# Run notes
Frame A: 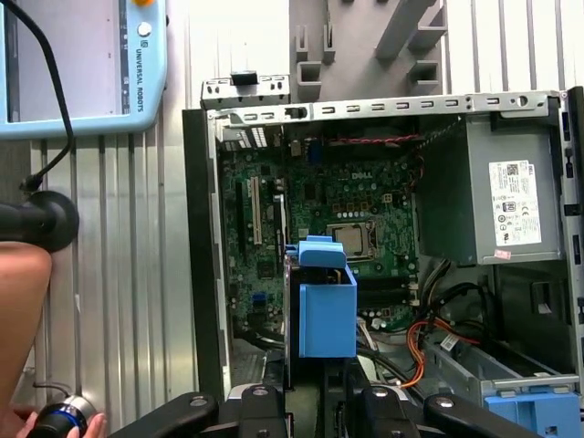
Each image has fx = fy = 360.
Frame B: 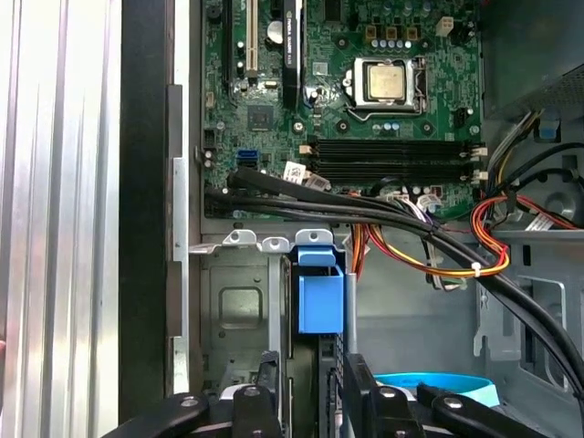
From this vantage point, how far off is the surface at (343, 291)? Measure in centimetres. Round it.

17 cm

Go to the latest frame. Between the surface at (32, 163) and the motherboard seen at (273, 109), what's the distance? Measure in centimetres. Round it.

22 cm

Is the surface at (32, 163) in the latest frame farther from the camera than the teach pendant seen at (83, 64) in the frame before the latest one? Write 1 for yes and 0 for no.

0

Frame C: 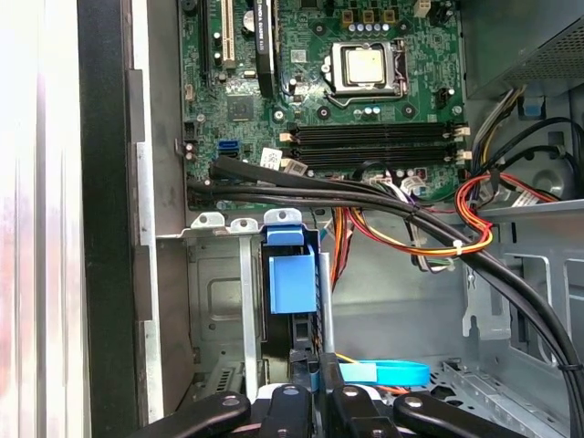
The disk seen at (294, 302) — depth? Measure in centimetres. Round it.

16 cm

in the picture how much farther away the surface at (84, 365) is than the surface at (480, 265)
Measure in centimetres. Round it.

8 cm

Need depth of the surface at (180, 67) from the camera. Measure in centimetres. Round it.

31 cm

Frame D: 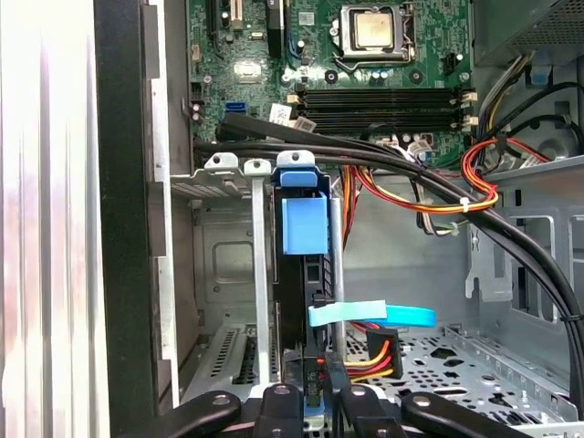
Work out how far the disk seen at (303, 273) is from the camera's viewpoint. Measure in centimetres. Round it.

17 cm

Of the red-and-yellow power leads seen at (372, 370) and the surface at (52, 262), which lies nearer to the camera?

the red-and-yellow power leads seen at (372, 370)

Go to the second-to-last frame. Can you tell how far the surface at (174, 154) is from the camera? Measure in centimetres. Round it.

28 cm

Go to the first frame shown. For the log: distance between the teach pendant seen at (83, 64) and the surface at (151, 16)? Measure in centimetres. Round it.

11 cm

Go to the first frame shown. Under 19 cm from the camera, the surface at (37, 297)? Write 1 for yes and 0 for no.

0

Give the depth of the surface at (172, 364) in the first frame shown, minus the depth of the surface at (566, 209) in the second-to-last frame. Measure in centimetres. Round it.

27 cm

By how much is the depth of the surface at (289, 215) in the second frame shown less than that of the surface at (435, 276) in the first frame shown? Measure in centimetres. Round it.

22 cm

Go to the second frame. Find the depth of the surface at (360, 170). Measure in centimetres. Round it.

30 cm

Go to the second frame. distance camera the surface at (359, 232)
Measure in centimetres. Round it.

25 cm

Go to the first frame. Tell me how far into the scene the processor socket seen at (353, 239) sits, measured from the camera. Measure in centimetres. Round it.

46 cm

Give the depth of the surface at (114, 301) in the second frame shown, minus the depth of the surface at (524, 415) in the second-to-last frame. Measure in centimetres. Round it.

8 cm

